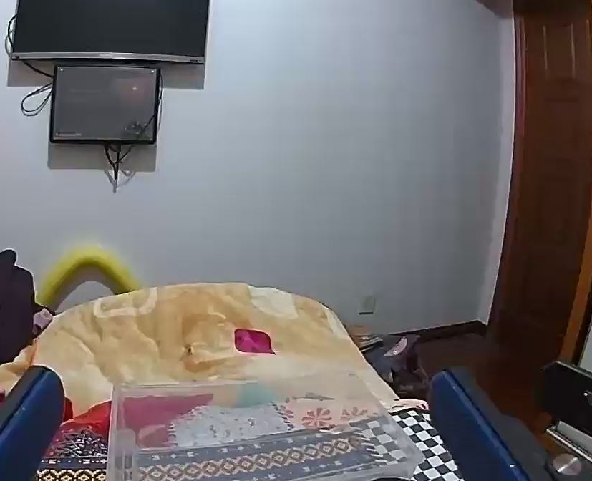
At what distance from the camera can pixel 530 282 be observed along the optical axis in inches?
86.32

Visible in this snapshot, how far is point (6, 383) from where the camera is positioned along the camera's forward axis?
653 mm

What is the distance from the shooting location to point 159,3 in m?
1.419

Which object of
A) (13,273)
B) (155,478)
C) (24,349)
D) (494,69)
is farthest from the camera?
(494,69)

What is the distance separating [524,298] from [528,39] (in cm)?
146.0

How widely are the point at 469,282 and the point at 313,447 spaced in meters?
2.244

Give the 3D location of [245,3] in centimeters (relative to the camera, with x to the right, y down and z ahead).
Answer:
(-18.5, -97.3, 161.7)

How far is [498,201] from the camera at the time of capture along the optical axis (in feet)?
7.842

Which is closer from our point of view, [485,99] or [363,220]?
[363,220]

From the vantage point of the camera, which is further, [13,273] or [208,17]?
[208,17]

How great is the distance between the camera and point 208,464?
39.9cm

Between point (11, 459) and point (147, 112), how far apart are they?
158.3cm

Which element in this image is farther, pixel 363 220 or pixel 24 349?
pixel 363 220

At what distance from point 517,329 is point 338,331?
169.4cm

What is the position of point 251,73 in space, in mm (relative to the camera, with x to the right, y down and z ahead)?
(-169, -678, 1691)

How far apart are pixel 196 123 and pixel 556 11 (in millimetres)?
2001

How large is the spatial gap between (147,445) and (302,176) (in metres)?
1.556

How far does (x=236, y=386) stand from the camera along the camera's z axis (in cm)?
43.5

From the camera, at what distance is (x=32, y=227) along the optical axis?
4.804 feet

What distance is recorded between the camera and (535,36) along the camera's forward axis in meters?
2.026

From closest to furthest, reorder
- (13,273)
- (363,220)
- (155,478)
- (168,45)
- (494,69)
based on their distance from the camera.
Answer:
1. (155,478)
2. (13,273)
3. (168,45)
4. (363,220)
5. (494,69)

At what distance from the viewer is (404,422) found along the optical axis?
19.69 inches

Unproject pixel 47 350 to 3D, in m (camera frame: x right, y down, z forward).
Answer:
(-0.507, 0.229, 0.783)
